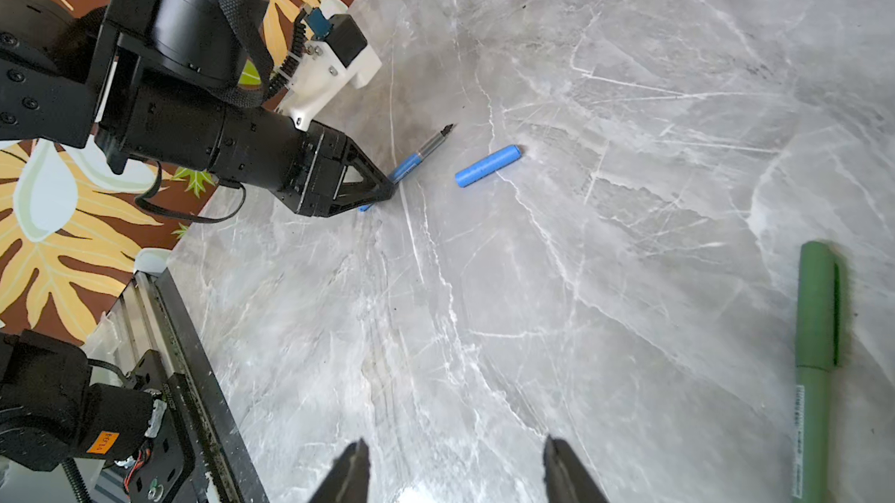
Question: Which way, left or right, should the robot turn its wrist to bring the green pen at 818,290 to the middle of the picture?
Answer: right

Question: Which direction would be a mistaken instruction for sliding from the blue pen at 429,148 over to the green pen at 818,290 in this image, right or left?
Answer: left

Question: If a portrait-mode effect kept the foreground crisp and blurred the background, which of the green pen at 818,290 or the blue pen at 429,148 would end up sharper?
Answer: the green pen

